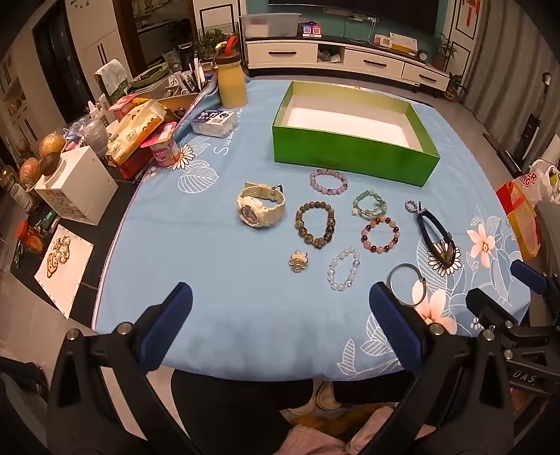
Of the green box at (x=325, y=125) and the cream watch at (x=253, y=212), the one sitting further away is the green box.
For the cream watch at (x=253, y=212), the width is 0.06 m.
